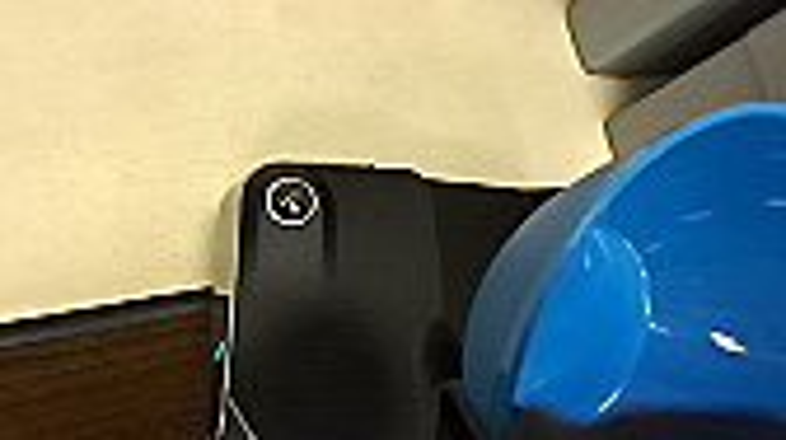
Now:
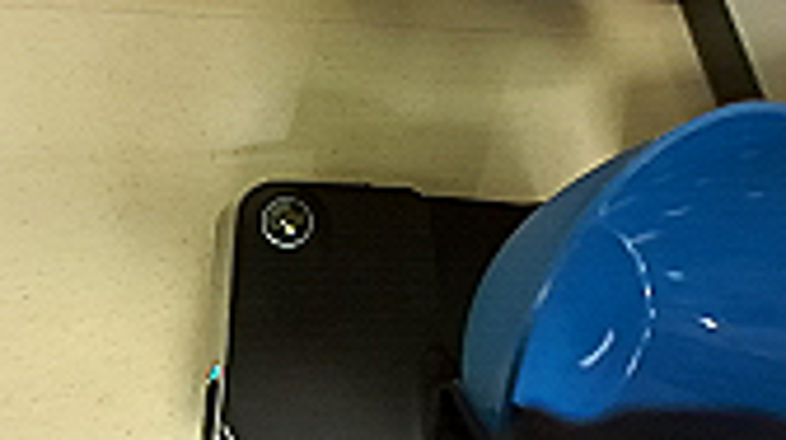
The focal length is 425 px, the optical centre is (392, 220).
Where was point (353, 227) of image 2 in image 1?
[357, 207]
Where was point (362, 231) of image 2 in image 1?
[366, 211]
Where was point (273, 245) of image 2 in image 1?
[278, 222]
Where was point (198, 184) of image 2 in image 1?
[199, 167]
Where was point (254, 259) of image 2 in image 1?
[259, 234]
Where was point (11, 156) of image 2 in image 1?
[10, 136]
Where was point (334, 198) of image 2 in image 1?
[338, 179]
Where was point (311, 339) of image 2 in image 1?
[315, 316]
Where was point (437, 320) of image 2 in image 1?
[439, 299]
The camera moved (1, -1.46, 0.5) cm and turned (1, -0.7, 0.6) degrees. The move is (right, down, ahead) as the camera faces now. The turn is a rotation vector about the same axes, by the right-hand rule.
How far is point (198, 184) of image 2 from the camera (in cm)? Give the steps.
Same point in image 1: (199, 167)
Lens distortion: small
Corrected for the turn = (199, 167) rotated by (-1, 0.7, -0.6) degrees = (205, 177)
Shift in x = 205 - 198 = 7 px, too small to triangulate
Estimated depth ≈ 76.4 cm
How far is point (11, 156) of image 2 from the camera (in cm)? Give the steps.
Same point in image 1: (10, 136)
Lens distortion: small
Corrected for the turn = (10, 136) rotated by (-1, 0.7, -0.6) degrees = (20, 148)
Shift in x = 20 - 11 = 9 px, too small to triangulate
Estimated depth ≈ 70.2 cm
